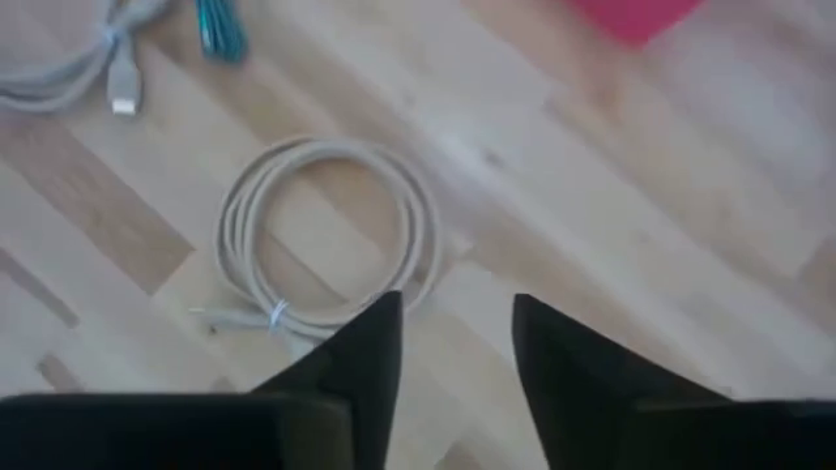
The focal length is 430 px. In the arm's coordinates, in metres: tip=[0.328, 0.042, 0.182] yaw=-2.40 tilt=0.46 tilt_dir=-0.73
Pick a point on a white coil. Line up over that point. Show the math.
White coil: at (327, 235)
Spot straight below the gripper: (449, 292)
Offset right in the image ≈ -0.087 m
Offset up in the image ≈ 0.040 m
Image right, in the arm's axes = (cos(yaw), sin(yaw)) = (cos(-2.40), sin(-2.40)) = (-0.737, -0.675)
Image up, in the arm's axes = (-sin(yaw), cos(yaw)) = (0.675, -0.737)
Move = offset right × image right + offset up × image up = -0.087 × (-0.737, -0.675) + 0.040 × (0.675, -0.737) = (0.091, 0.029) m
Target = tip + move = (0.328, 0.042) + (0.091, 0.029) = (0.419, 0.071) m
Length of the move = √(0.091² + 0.029²) = 0.096 m
Lined up before moving (within 0.02 m)? 0.096 ≥ 0.02, so no
